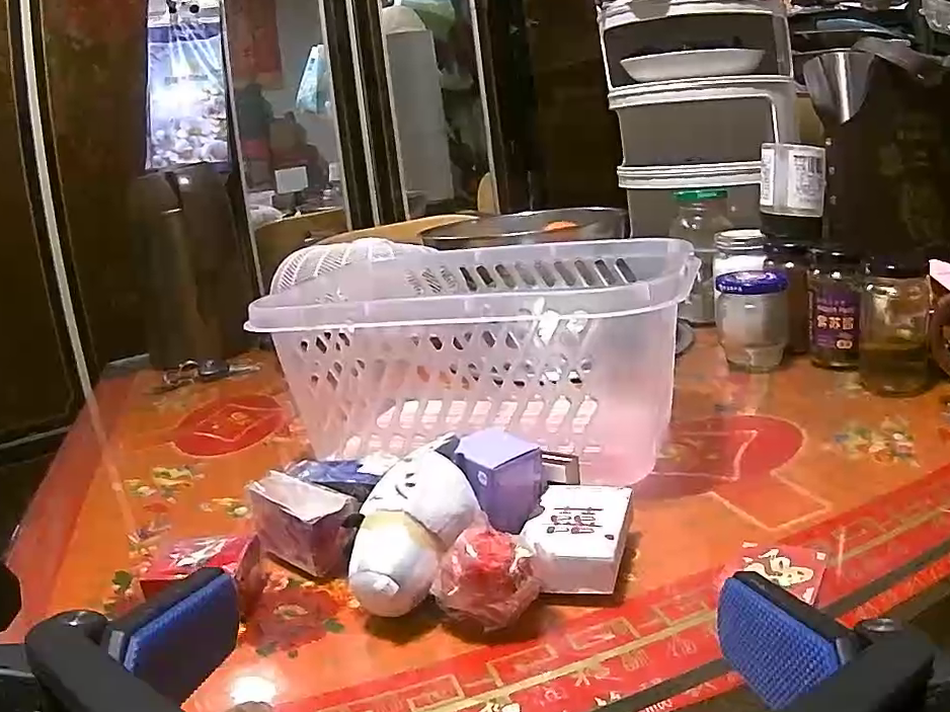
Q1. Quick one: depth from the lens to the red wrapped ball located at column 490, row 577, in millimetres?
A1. about 319 mm

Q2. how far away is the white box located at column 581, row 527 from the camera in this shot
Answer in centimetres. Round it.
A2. about 36 cm

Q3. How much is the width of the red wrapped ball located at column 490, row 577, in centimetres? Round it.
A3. about 4 cm

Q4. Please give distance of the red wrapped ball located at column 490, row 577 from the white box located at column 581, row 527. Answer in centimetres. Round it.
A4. about 6 cm

